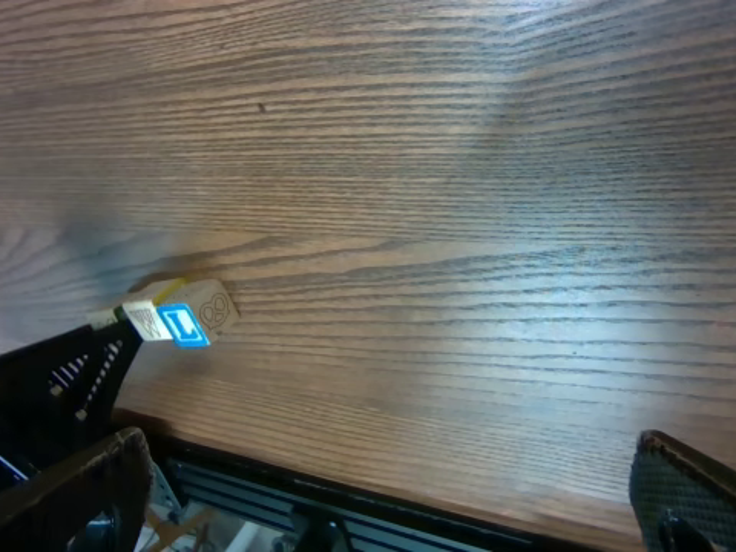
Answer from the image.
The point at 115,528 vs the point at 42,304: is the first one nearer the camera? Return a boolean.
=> true
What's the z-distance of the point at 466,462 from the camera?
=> 12.0 inches
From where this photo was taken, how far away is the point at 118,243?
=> 13.4 inches
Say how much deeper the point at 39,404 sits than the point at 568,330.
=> 1.8 inches
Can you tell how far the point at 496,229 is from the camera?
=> 8.6 inches
